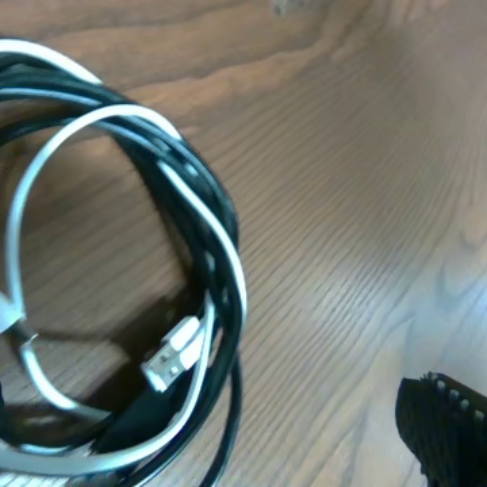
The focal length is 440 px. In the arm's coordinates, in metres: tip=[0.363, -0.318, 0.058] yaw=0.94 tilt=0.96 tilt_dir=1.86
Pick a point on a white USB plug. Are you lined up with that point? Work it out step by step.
White USB plug: pixel (175, 359)
Going straight down, the gripper lands at: (69, 384)
Offset right in the image ≈ 0.028 m
Offset up in the image ≈ 0.008 m
Image right, in the arm's axes = (cos(yaw), sin(yaw)) = (cos(0.94), sin(0.94)) = (0.590, 0.808)
Image up, in the arm's axes = (-sin(yaw), cos(yaw)) = (-0.808, 0.590)
Move = offset right × image right + offset up × image up = 0.028 × (0.590, 0.808) + 0.008 × (-0.808, 0.590) = (0.010, 0.027) m
Target = tip + move = (0.363, -0.318) + (0.010, 0.027) = (0.373, -0.291) m
Distance to move = √(0.010² + 0.027²) = 0.029 m
Lined up (within 0.02 m)? 0.029 ≥ 0.02, so no
